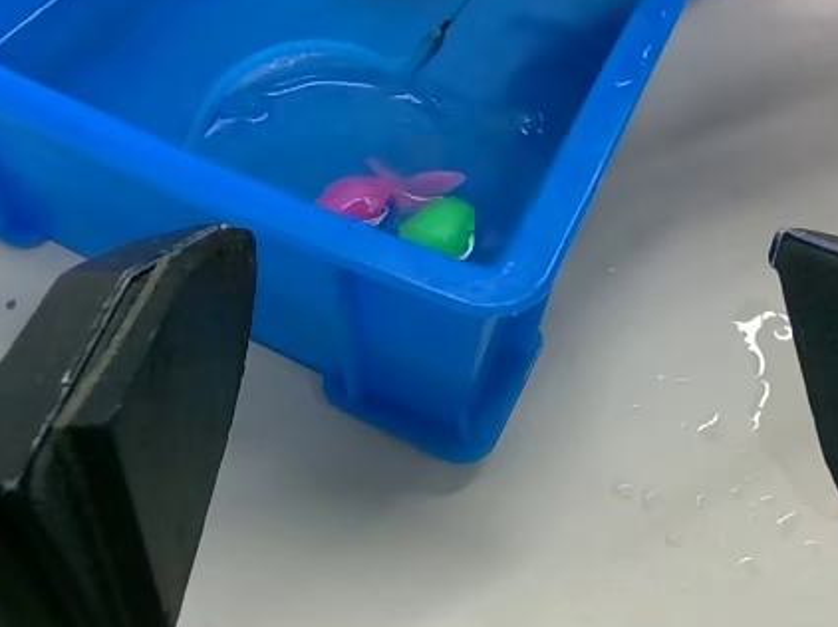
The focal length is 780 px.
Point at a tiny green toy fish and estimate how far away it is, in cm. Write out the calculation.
Position in the image: (441, 225)
Opposite edges: (416, 213), (474, 235)
Apparent span = √((474 - 416)² + (235 - 213)²) = 62 px
Physical span ≈ 1.8 cm
Depth = focal length × physical span / apparent span = 780 × 1.8 / 62 = 22.6 cm
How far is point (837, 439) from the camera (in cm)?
8.3
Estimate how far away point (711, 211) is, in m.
0.25
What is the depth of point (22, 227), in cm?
22.3
